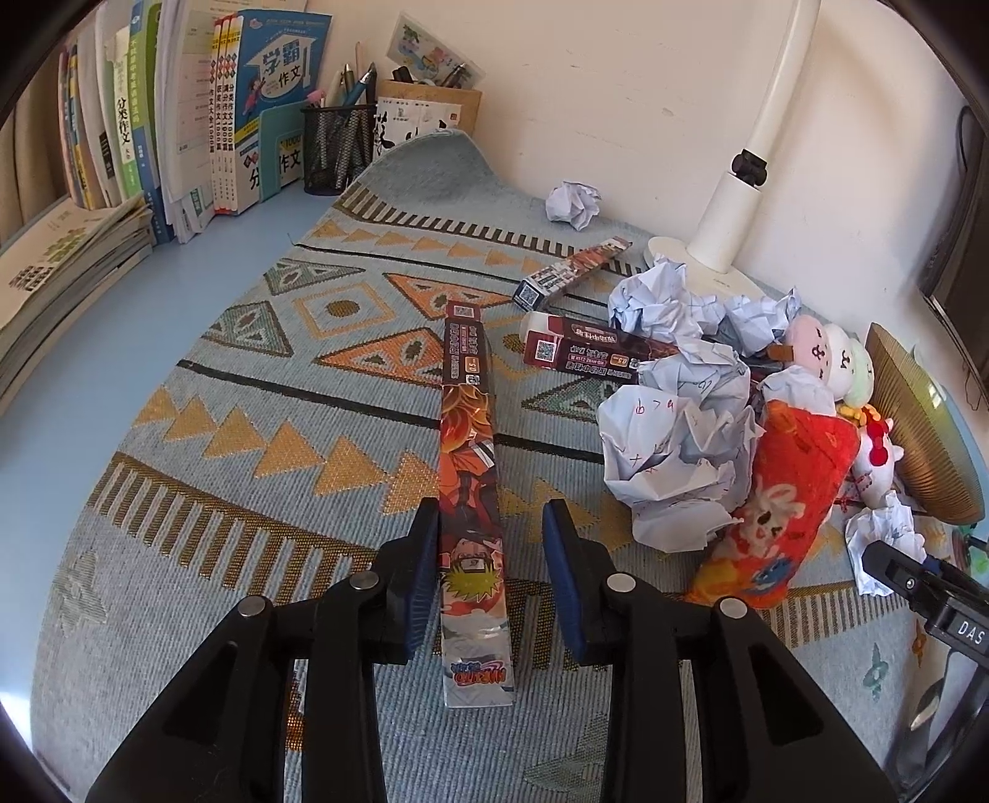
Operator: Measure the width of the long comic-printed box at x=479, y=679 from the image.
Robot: 18 millimeters
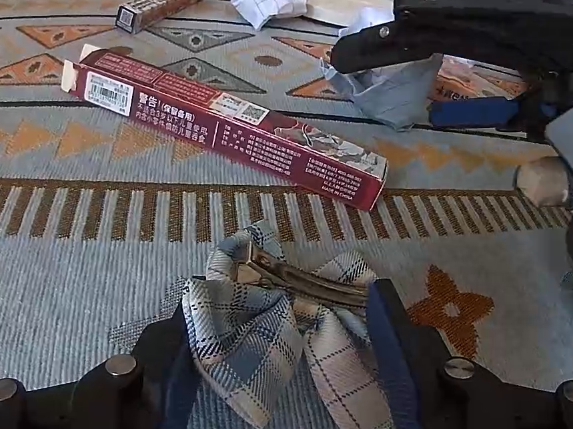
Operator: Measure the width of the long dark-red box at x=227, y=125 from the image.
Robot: 27 millimeters
